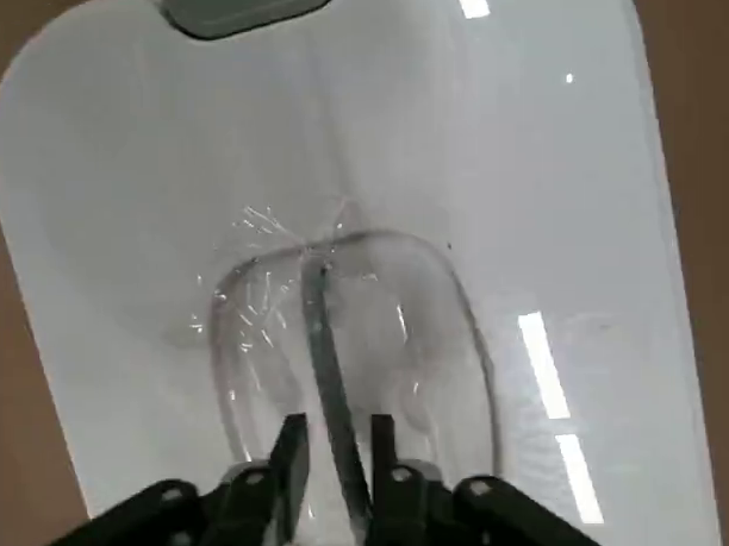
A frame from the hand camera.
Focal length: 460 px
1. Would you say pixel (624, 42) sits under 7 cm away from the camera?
no
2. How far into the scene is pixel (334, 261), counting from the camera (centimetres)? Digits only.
17.7
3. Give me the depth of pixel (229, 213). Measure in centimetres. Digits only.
18.1
